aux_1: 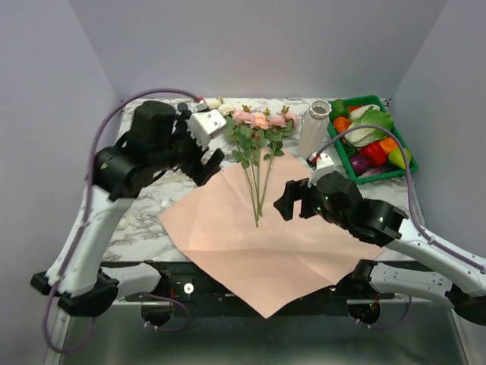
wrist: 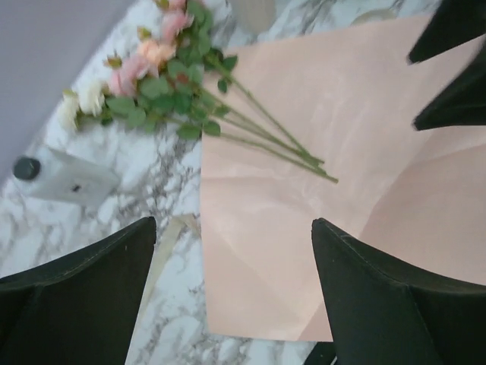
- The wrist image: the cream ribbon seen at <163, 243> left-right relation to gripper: left
